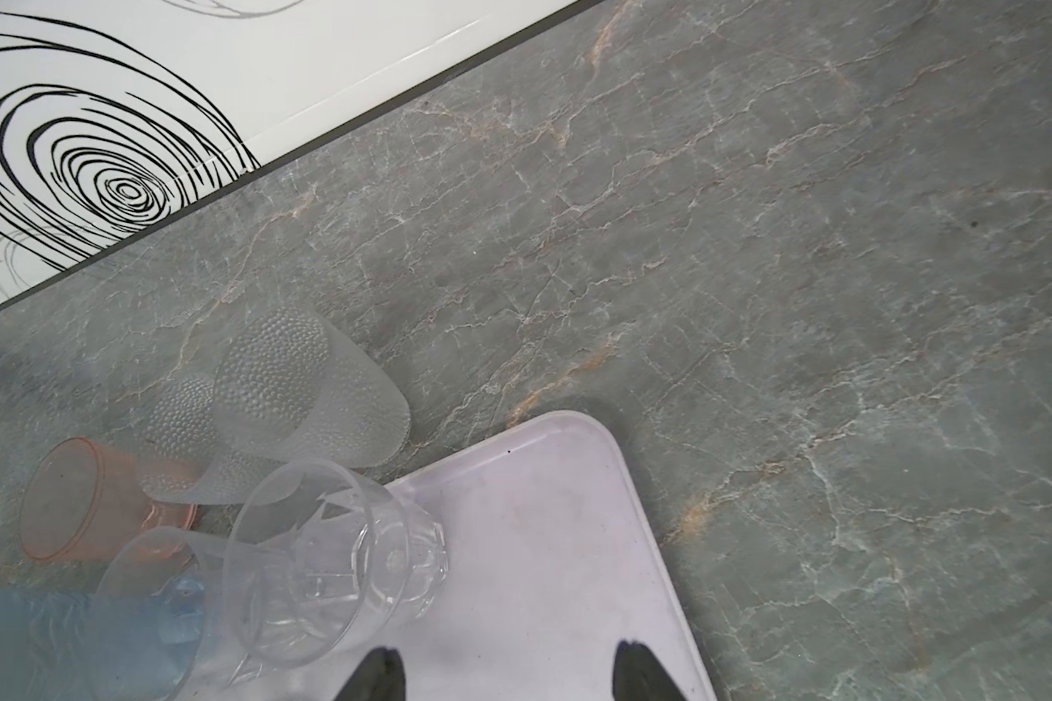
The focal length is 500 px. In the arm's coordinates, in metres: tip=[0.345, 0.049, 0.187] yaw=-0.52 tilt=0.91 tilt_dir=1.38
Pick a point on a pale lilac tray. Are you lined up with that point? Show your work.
Pale lilac tray: pixel (557, 584)
Going straight down, the gripper lands at: (633, 622)
Error right in the image ≈ -0.039 m
Error up in the image ≈ 0.017 m
Image right, in the arm's axes = (cos(yaw), sin(yaw)) = (cos(-0.52), sin(-0.52)) = (0.868, -0.497)
Image up, in the arm's axes = (-sin(yaw), cos(yaw)) = (0.497, 0.868)
Move = error right × image right + error up × image up = -0.039 × (0.868, -0.497) + 0.017 × (0.497, 0.868) = (-0.025, 0.034) m
New position = tip + move = (0.345, 0.049) + (-0.025, 0.034) = (0.320, 0.083) m
Length of the move = √((-0.025)² + 0.034²) = 0.042 m
Lined up (within 0.02 m)? 0.042 ≥ 0.02, so no
